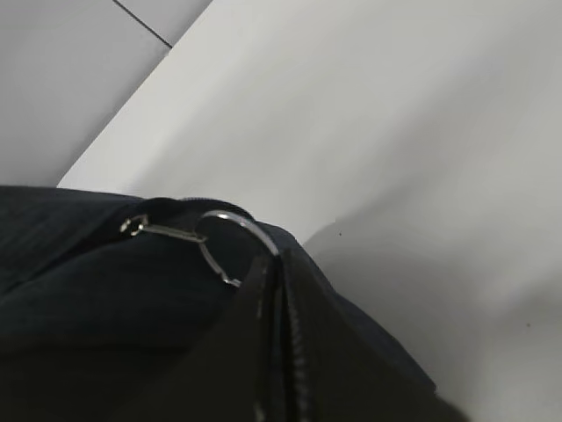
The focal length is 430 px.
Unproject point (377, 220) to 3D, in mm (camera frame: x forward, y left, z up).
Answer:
(270, -59, -16)

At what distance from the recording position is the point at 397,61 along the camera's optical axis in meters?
0.327

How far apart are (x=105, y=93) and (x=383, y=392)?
2.459 feet

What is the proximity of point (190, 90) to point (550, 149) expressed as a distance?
1.436 ft

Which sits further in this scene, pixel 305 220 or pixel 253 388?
pixel 305 220

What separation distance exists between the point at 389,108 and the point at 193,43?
1.359 ft

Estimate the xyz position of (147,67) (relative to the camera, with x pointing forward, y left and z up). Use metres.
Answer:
(0.716, 0.225, 0.211)

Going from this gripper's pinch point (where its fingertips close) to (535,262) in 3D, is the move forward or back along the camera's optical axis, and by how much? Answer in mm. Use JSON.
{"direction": "forward", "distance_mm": 80}

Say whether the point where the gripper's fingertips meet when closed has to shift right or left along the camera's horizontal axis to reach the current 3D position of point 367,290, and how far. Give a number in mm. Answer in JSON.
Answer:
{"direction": "right", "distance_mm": 50}

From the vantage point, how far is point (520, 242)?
0.210 metres

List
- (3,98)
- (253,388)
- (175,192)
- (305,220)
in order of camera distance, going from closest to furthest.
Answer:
(253,388) < (305,220) < (175,192) < (3,98)

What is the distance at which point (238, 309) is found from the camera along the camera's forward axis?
88mm

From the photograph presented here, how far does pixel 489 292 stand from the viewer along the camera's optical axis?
208 mm

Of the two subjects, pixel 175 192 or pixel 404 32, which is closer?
pixel 404 32

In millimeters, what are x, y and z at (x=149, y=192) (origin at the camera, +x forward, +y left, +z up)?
(499, 154, 2)

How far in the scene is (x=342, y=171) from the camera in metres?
0.310

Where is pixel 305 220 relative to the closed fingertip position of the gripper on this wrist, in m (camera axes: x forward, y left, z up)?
(0.190, -0.017, 0.007)

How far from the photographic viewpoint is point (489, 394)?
18.9cm

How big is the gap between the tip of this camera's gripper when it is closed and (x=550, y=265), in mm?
144

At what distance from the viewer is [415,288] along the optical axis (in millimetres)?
233

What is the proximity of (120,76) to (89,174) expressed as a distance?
0.564ft

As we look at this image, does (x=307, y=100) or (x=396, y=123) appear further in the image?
(x=307, y=100)

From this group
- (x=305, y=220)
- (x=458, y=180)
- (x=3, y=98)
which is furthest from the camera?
(x=3, y=98)

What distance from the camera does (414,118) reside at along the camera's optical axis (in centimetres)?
29.0

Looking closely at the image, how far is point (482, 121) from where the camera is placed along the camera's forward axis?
10.03 inches

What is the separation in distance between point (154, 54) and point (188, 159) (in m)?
0.320

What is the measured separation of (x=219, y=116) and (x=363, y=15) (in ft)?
0.598
